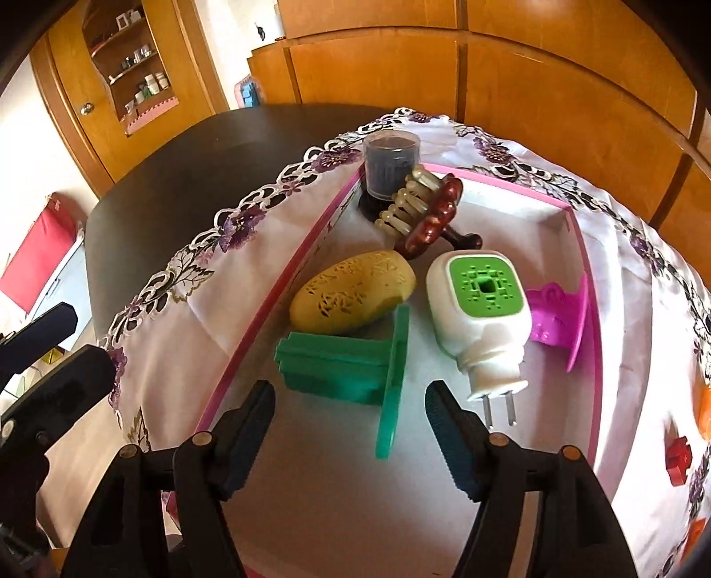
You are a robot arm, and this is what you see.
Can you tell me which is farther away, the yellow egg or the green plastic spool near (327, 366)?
yellow egg

